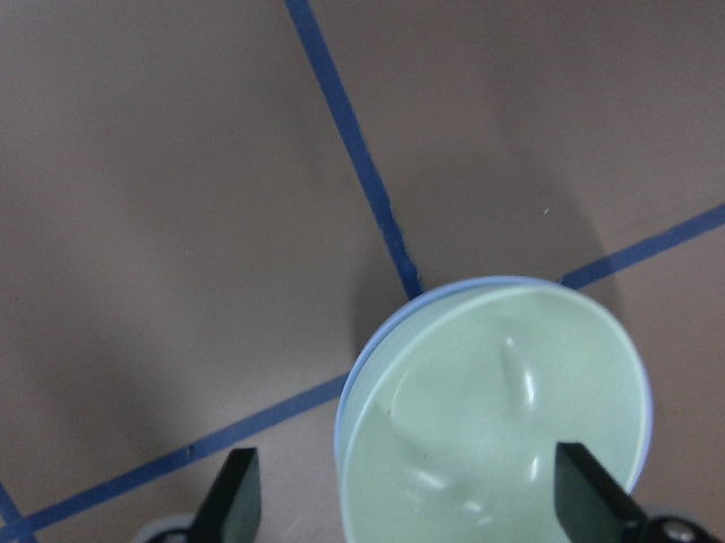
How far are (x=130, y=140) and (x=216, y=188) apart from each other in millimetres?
45

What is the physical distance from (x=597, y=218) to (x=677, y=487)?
0.164 meters

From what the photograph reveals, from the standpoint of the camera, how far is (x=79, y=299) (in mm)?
261

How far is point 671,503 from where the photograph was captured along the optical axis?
30.0cm

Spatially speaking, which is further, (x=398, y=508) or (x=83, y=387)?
(x=83, y=387)

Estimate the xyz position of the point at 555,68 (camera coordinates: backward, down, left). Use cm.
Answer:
(-25.2, -9.8, -9.1)

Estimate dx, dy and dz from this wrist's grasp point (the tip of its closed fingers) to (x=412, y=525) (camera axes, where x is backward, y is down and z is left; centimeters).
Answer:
(-8.5, 6.1, -1.1)

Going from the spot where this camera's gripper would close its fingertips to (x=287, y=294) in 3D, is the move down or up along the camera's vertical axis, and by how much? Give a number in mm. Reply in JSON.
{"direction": "up", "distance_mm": 46}

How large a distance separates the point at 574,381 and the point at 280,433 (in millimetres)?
151

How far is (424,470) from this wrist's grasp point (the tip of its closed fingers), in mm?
108

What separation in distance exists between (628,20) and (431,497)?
24.8 cm

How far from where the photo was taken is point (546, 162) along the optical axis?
10.25 inches

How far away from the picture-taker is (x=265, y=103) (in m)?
0.248

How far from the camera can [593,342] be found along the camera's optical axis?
23.4 cm

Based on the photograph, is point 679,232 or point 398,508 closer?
point 398,508

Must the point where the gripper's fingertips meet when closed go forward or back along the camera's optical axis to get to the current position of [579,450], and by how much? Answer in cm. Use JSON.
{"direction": "back", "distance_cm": 2.0}

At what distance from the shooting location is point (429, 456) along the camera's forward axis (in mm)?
261

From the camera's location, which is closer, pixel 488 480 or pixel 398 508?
pixel 398 508

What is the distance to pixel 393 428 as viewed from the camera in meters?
0.254

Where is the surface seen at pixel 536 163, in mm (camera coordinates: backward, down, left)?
(-260, -53, -85)

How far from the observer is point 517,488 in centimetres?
26.0

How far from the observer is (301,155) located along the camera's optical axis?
254 mm

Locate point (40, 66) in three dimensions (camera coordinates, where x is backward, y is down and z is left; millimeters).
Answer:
(-240, -94, 149)

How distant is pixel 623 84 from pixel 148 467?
1.017 feet

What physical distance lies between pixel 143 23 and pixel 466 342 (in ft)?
0.692
